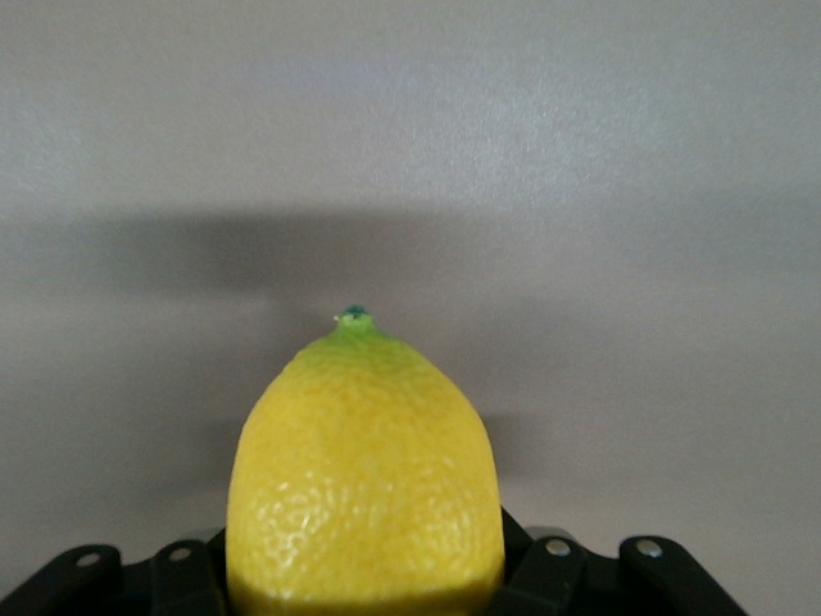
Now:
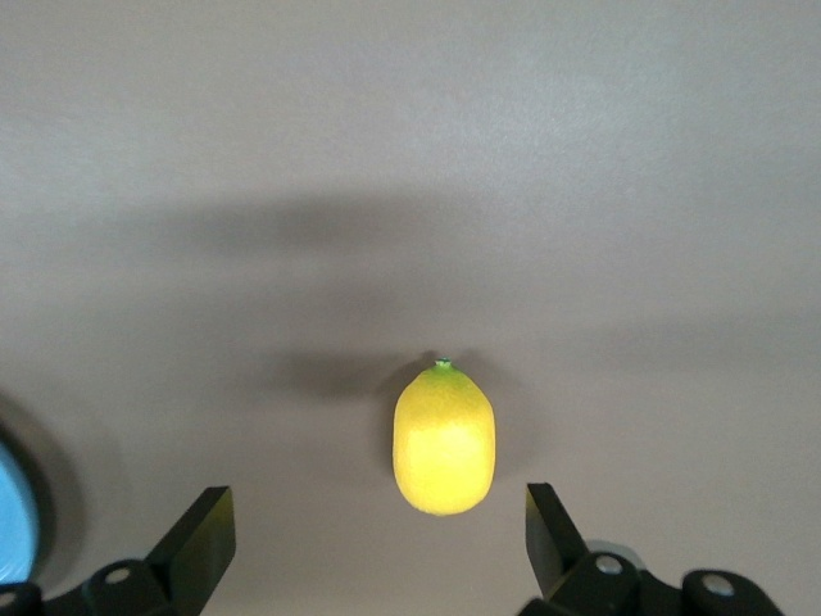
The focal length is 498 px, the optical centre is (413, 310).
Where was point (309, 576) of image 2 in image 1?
out of view
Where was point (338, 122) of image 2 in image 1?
out of view
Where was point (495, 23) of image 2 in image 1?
out of view
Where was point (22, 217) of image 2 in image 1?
out of view
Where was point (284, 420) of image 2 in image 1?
[95, 429]
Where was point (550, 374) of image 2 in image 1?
[535, 361]
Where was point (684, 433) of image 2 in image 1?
[739, 462]
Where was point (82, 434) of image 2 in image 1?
out of view
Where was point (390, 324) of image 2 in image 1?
[271, 268]
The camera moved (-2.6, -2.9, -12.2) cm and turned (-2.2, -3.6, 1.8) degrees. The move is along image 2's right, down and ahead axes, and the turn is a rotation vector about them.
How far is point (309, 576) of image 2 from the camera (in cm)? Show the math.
Same point in image 1: out of view, so can't triangulate
Depth by eye ≈ 35.6 cm
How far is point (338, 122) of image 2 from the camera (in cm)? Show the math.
Same point in image 1: out of view, so can't triangulate
Depth by eye ≈ 27.3 cm
